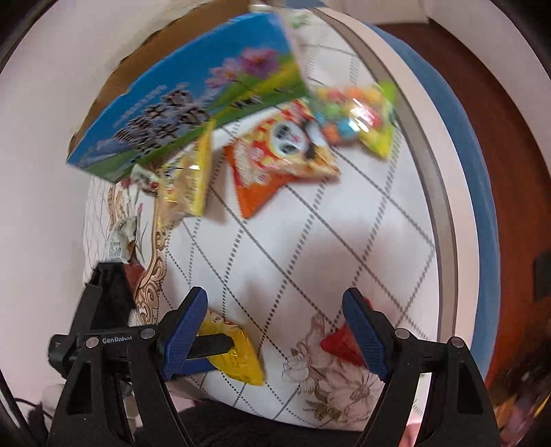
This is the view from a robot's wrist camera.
<question>Point to a yellow packet, then give the depth in m. Write can't see it for anything that's not in the picture.</question>
<answer>(189, 179), 0.175 m</answer>
<question>Find a red packet and give the pixel. Write can't see it for anything that's not in the picture.</question>
<answer>(341, 344)</answer>
<question>camera-to-cardboard snack box near (193, 113) minus camera-to-spot at (331, 388) in m? Write can't see it for anything that's not in the picture.</question>
<answer>0.034 m.</answer>
<question>i need the depth for the spot at (374, 155)
(in m)</question>
<answer>0.149 m.</answer>
<question>how far away is the spot at (246, 140) from the camera in this shot
(in m)</question>
<answer>0.186 m.</answer>
